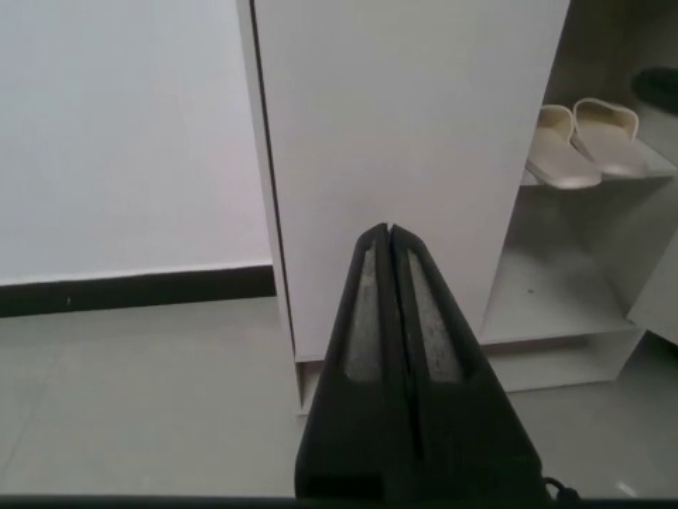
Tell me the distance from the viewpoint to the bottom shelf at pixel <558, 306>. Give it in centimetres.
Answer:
Around 72.8 centimeters
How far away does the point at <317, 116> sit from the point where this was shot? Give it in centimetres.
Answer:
Around 41.9 centimeters
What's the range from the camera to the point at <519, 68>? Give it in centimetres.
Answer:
Around 41.9 centimeters
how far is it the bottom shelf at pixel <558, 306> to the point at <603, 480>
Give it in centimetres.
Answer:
Around 26.5 centimeters
